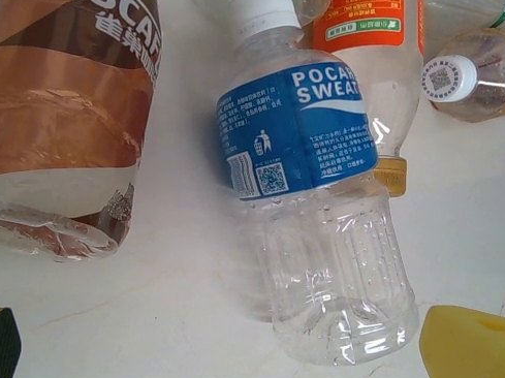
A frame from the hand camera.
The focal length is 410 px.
### On a slide of this picture viewed from its reverse side, which way from the blue Pocari Sweat bottle at pixel column 298, row 146 is the brown Nescafe bottle at pixel column 32, row 161, left or right?
(A) right (B) left
A

### If the brown Nescafe bottle at pixel column 32, row 161 got shoved toward the blue Pocari Sweat bottle at pixel column 298, row 146, would it move to the right from the camera's view?
(A) yes (B) no
A

